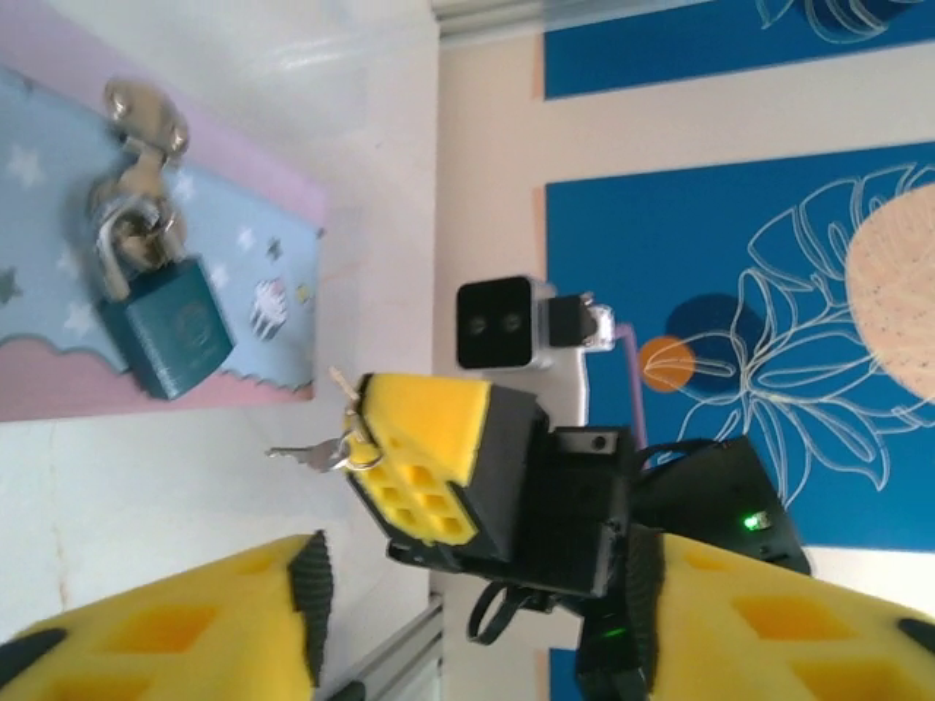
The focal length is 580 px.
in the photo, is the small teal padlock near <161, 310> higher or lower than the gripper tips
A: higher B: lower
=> A
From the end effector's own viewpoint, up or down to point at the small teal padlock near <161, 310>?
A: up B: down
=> A
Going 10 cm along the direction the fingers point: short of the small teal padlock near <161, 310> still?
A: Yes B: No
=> B
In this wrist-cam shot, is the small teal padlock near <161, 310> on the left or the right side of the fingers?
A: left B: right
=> A
